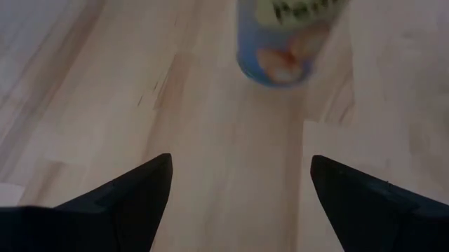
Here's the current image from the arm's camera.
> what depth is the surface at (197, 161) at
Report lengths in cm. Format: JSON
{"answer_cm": 19.9}
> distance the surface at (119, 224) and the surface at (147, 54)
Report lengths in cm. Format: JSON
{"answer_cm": 22.3}
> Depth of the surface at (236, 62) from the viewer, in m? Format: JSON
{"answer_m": 0.239}
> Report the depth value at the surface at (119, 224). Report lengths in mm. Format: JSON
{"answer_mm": 62}
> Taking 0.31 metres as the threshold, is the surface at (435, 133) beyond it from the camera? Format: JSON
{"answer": false}
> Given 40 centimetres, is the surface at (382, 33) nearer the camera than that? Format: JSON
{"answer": true}
